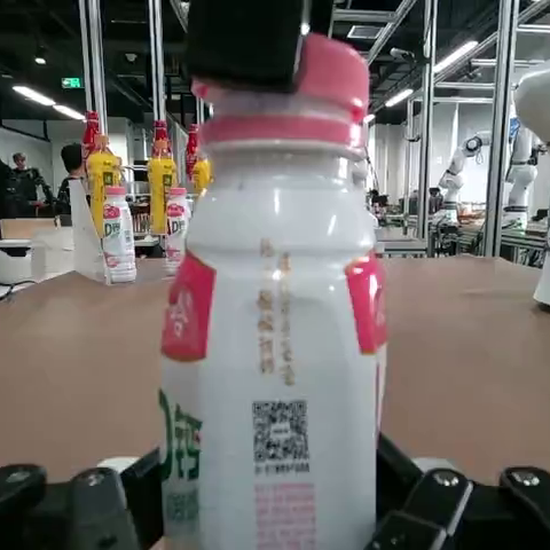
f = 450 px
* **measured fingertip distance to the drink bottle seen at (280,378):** 6.8cm
